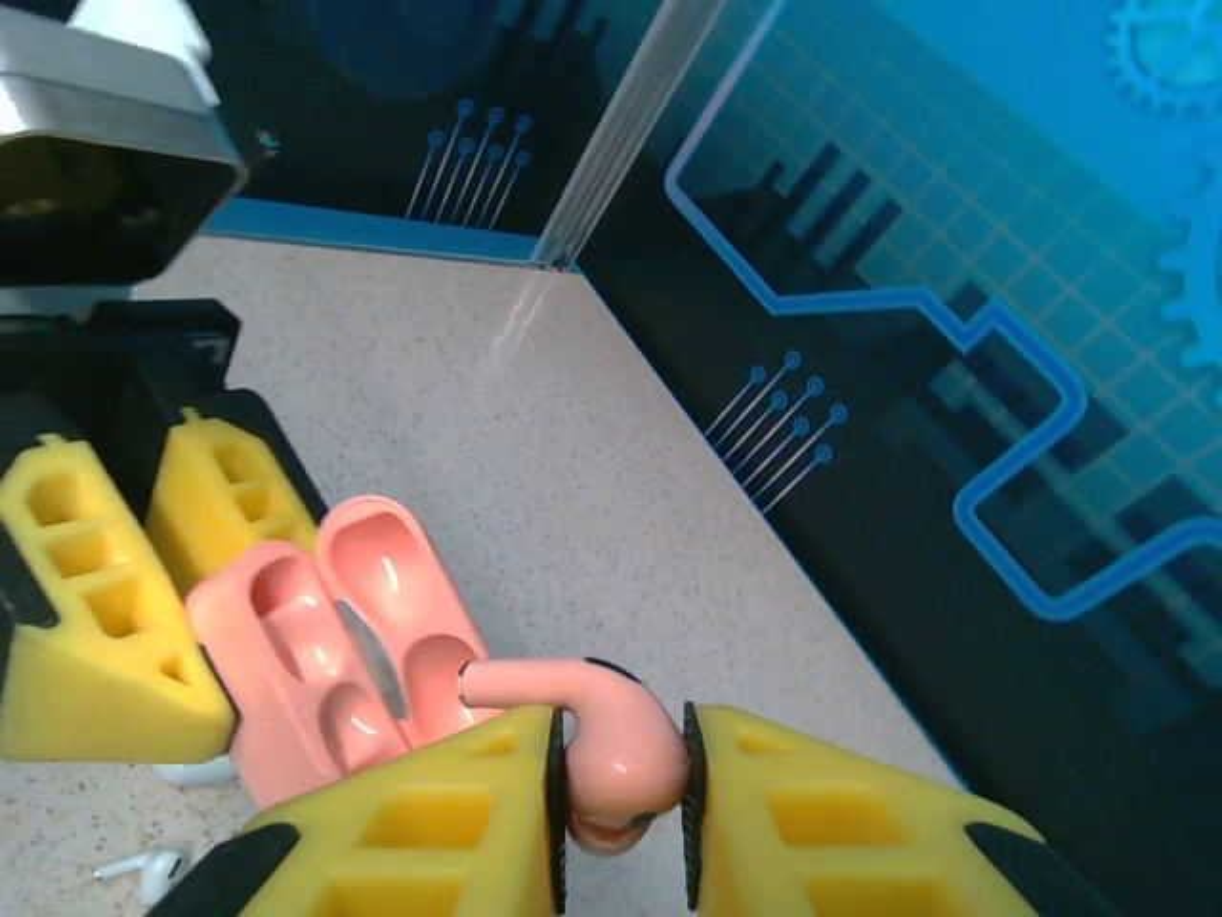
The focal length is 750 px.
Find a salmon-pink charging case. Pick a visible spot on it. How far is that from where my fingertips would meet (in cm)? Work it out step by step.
Where the fingertips would meet: at (624, 744), depth ≈ 9.3 cm
Salmon-pink charging case: at (316, 725), depth ≈ 13.6 cm
Ahead = object depth − fingertip depth = 13.6 − 9.3 = 4.3 cm
Right of the fingertips ≈ -5.6 cm
Down from the fingertips ≈ 1.3 cm
Straight-line distance = √(ahead² + right² + down²) = √(4.3² + (-5.6)² + 1.3²) = 7.2 cm
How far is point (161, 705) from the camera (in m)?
0.131
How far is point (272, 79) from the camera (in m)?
0.636
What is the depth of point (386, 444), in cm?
57.2
